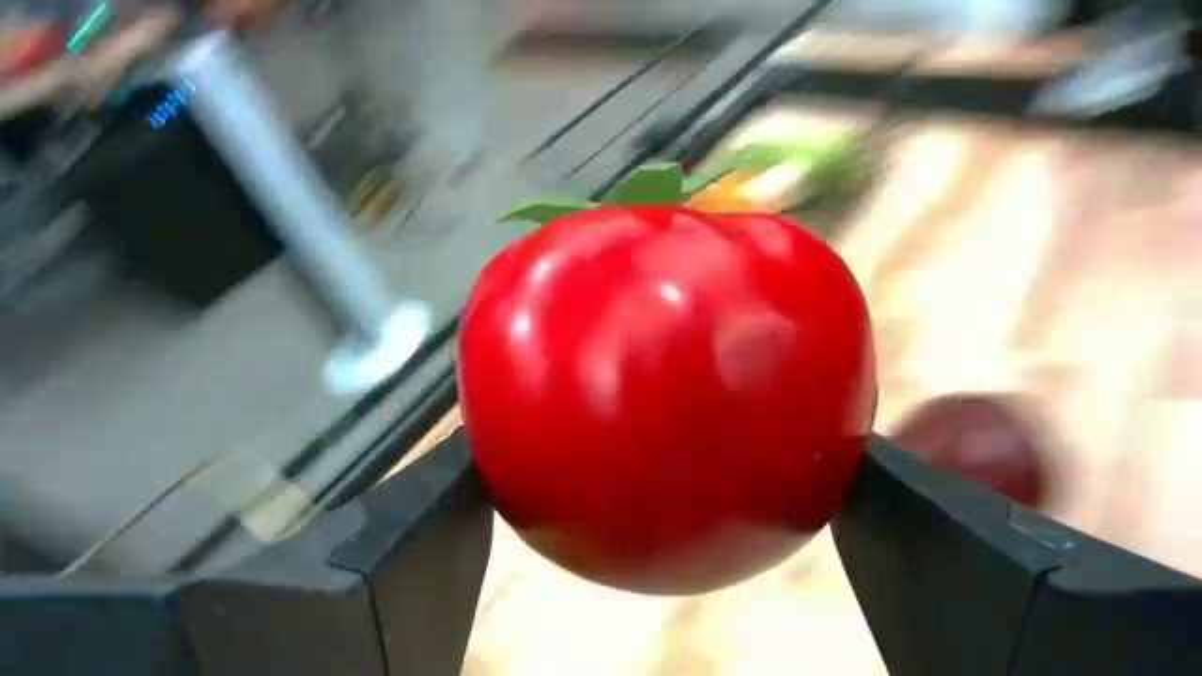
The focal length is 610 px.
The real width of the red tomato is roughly 5.9 cm.
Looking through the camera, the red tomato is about 7.1 cm away.
